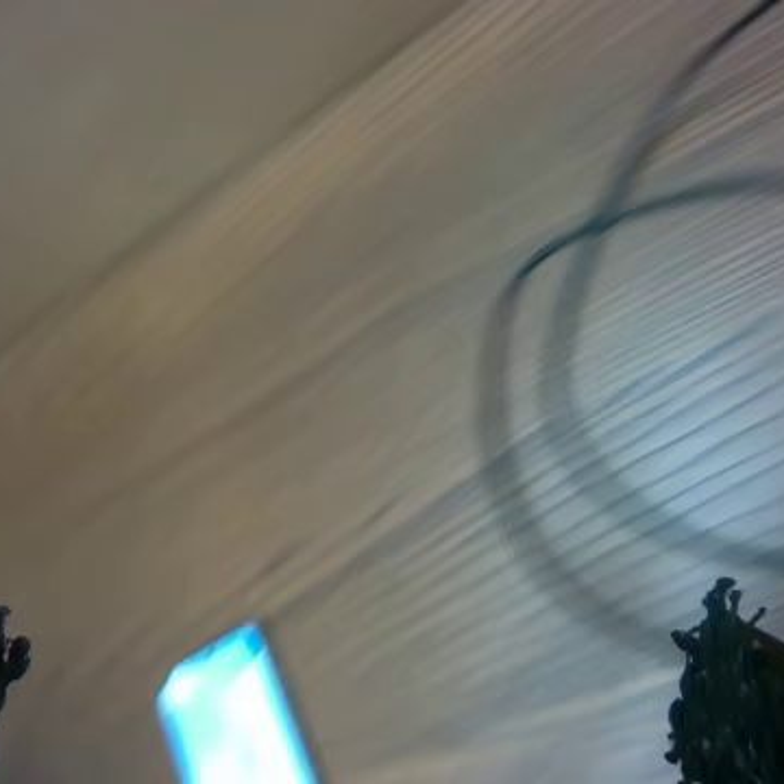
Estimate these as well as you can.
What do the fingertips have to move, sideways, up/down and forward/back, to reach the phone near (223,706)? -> 0.072 m to the left, 0.253 m down and 0.211 m forward, gripper frame.
